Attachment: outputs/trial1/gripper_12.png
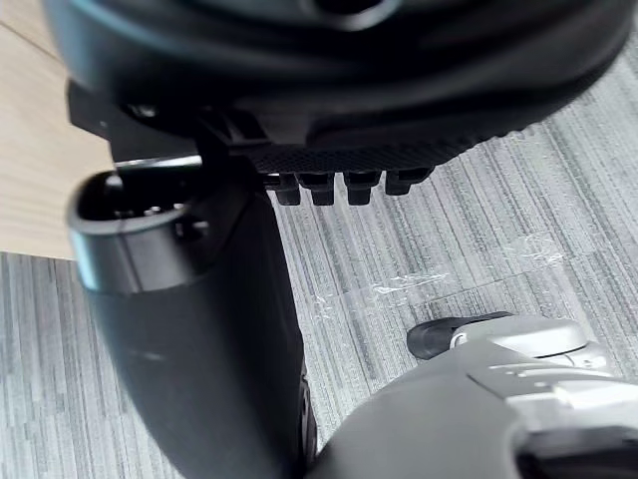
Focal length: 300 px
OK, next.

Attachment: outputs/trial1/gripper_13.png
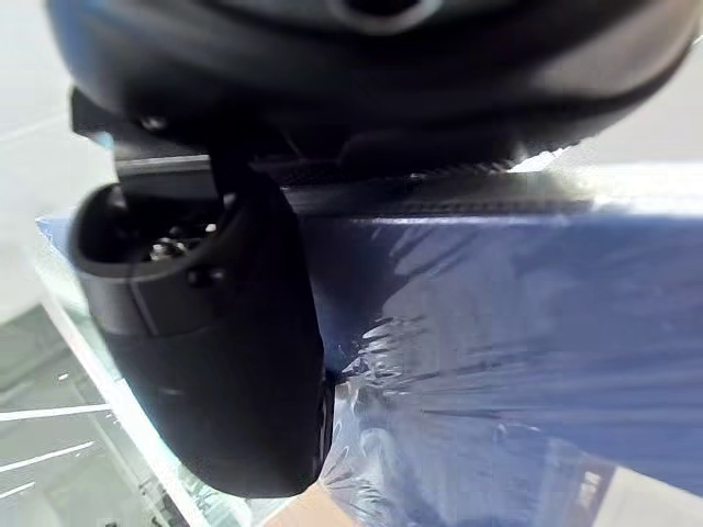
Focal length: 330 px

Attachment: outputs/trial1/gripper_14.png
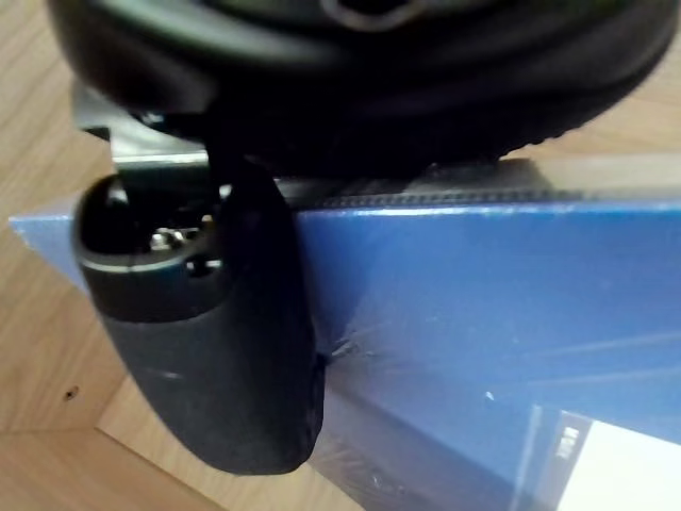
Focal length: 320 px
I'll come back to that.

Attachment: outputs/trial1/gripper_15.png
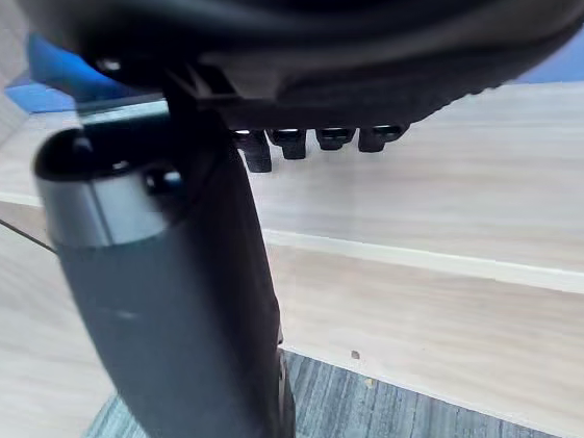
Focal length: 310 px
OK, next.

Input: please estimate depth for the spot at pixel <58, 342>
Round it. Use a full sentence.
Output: From the viewpoint of this photo, the spot at pixel <58, 342> is 55 cm away.
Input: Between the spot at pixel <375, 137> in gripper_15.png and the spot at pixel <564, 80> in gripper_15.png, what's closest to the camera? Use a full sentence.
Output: The nearer to the camera, of the spot at pixel <375, 137> in gripper_15.png and the spot at pixel <564, 80> in gripper_15.png, is the spot at pixel <375, 137> in gripper_15.png.
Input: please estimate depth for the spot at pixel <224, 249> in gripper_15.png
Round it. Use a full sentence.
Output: In camera coordinates, the spot at pixel <224, 249> in gripper_15.png has a depth of 6 cm.
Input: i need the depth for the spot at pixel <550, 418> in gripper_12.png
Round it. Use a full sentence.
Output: The range from the camera to the spot at pixel <550, 418> in gripper_12.png is 7 cm.
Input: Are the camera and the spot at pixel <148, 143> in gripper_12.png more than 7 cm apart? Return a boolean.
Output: False
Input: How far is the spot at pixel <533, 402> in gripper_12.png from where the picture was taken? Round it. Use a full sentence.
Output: Seen from the camera, the spot at pixel <533, 402> in gripper_12.png lies at a depth of 7 cm.
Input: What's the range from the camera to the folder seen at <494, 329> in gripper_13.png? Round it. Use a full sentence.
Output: Looking through the camera, the folder seen at <494, 329> in gripper_13.png is about 6 cm away.
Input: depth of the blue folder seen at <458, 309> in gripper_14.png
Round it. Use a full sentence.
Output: The z-distance from the camera to the blue folder seen at <458, 309> in gripper_14.png is 6 cm.
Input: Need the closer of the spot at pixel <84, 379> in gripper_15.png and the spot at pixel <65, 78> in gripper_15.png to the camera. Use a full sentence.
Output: The spot at pixel <84, 379> in gripper_15.png and the spot at pixel <65, 78> in gripper_15.png differ in depth, and the closer of them is the spot at pixel <65, 78> in gripper_15.png.
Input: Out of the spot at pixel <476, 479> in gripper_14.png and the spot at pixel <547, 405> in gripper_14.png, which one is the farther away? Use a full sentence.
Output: Measured from the camera, the farther of the spot at pixel <476, 479> in gripper_14.png and the spot at pixel <547, 405> in gripper_14.png is the spot at pixel <476, 479> in gripper_14.png.
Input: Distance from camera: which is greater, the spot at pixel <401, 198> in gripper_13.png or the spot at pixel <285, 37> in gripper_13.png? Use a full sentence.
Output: Out of the spot at pixel <401, 198> in gripper_13.png and the spot at pixel <285, 37> in gripper_13.png, the one further from the camera is the spot at pixel <401, 198> in gripper_13.png.
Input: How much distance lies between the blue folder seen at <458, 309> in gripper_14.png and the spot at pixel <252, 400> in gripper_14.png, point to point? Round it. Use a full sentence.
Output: The blue folder seen at <458, 309> in gripper_14.png and the spot at pixel <252, 400> in gripper_14.png sit about 4 cm from each other.
